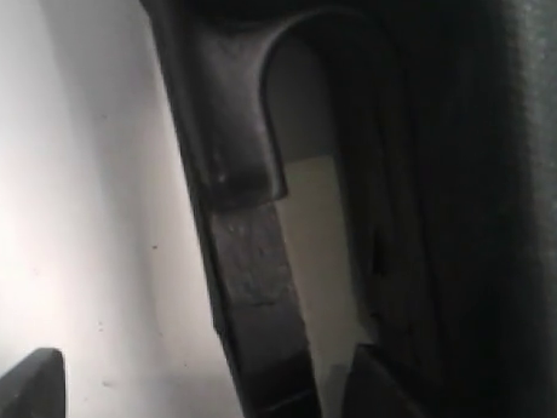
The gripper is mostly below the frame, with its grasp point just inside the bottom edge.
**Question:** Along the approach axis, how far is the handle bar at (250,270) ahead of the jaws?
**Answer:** 0.6 centimeters.

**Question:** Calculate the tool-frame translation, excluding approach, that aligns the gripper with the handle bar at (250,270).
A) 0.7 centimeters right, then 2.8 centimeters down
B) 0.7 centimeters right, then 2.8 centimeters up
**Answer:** B)

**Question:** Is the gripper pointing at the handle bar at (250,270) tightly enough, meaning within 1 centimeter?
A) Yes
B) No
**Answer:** B)

